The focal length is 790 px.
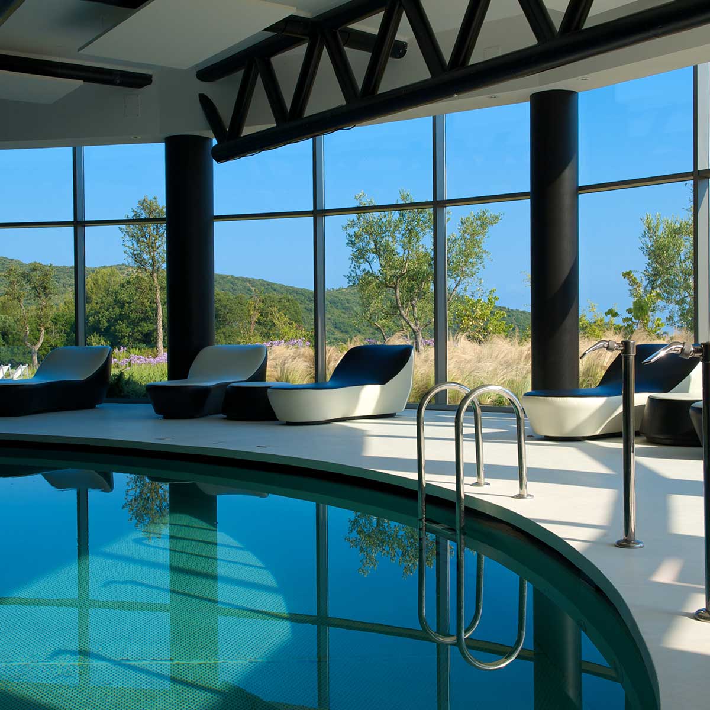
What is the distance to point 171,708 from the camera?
7.72 feet

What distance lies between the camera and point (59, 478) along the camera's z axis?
20.5ft

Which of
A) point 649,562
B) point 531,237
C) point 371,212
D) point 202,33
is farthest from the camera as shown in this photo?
point 371,212

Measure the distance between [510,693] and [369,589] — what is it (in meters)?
1.17

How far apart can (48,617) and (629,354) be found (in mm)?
2534

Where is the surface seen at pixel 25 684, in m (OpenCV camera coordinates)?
(-1.05, 1.05, 2.52)

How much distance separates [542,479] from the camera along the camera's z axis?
16.1 ft

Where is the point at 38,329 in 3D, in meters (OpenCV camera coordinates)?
(-4.80, -0.39, 11.92)

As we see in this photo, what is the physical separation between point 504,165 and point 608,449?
4939 millimetres

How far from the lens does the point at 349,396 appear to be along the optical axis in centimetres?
839

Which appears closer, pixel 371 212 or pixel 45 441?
pixel 45 441

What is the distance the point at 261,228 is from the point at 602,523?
27.6 feet

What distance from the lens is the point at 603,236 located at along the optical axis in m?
9.40

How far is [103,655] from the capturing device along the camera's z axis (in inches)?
108

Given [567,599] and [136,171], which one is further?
[136,171]

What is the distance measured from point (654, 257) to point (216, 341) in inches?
243

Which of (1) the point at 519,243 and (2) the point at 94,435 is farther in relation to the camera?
(1) the point at 519,243

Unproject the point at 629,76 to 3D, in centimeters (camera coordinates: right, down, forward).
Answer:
(272, -276, 780)

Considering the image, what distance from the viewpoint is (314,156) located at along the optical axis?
36.1ft

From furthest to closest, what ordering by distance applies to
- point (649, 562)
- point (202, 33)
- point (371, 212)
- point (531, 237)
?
1. point (371, 212)
2. point (531, 237)
3. point (202, 33)
4. point (649, 562)

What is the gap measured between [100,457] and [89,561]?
343 centimetres

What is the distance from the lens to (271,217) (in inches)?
444

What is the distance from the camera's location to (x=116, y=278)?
11.7 m
